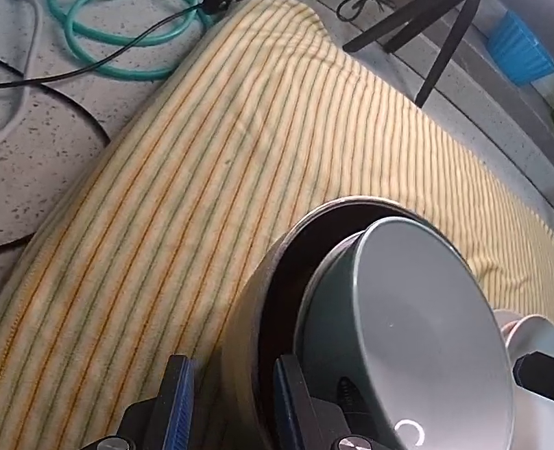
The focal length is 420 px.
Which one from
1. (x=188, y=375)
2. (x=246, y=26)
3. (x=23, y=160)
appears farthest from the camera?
(x=246, y=26)

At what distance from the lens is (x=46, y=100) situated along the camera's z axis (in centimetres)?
23.7

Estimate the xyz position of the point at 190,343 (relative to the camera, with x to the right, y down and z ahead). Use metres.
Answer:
(-0.040, 0.055, 0.188)

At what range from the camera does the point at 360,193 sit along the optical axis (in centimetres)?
29.3

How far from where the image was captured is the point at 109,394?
0.159 metres

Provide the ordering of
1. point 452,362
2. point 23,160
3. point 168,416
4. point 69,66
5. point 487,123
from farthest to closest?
point 487,123, point 69,66, point 23,160, point 452,362, point 168,416

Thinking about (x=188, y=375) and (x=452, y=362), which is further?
(x=452, y=362)

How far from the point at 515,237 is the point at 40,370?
17.66 inches

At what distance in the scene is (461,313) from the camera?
0.562 feet

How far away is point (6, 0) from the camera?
25.6 centimetres

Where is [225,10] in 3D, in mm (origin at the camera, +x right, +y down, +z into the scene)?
(-43, -197, 349)

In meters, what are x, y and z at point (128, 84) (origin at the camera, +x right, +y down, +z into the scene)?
(-0.103, -0.102, 0.276)

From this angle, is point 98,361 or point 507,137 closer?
point 98,361

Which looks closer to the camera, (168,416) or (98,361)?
(168,416)

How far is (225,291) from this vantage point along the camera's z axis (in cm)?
20.9

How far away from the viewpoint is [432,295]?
0.169 metres

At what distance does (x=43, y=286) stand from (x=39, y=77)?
0.529 feet

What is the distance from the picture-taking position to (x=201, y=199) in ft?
0.747

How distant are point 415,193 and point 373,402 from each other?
0.821 feet

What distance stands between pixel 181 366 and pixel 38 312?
9.0 centimetres

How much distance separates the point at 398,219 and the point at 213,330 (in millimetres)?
101

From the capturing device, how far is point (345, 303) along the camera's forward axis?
0.393ft

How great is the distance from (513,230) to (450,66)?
242 millimetres
